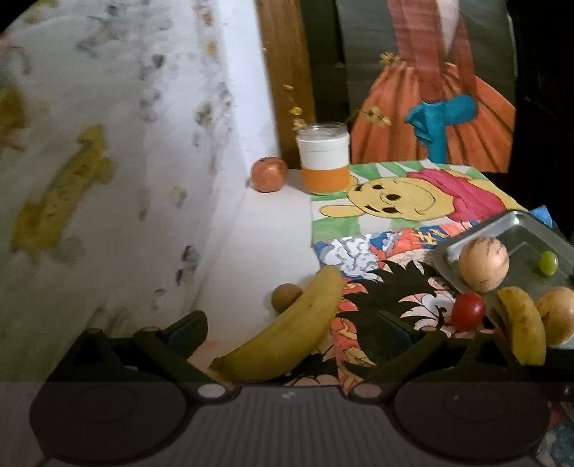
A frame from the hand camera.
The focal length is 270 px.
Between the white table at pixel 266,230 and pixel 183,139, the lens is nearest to pixel 183,139.
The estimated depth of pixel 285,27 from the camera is 34.8 cm.
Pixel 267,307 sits 23.7 cm from the camera.
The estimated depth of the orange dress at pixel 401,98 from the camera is 59.3 cm.
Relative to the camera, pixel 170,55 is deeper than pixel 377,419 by 12.6 cm.
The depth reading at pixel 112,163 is 10.7 cm.
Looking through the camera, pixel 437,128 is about 62.6 cm away.
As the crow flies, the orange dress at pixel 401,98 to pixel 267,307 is 66.7 cm.
